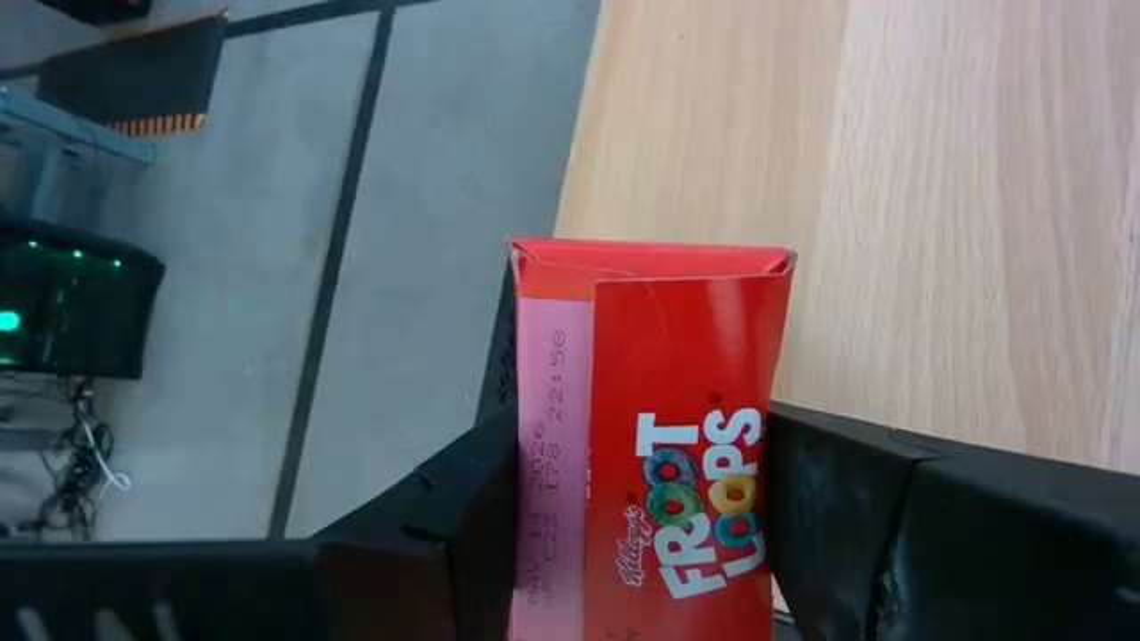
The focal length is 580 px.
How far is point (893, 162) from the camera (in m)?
0.202
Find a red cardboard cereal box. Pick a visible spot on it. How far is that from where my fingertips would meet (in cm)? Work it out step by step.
Where the fingertips would meet: pixel (629, 427), depth ≈ 11.0 cm
Red cardboard cereal box: pixel (651, 319), depth ≈ 8.1 cm
Forward = object depth − fingertip depth = 8.1 − 11.0 = -2.9 cm
Right of the fingertips ≈ 0.0 cm
Down from the fingertips ≈ -2.0 cm
Straight-line distance = √(forward² + right² + down²) = √((-2.9)² + 0.0² + (-2.0)²) = 3.5 cm
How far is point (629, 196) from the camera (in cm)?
24.3
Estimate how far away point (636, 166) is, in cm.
24.5
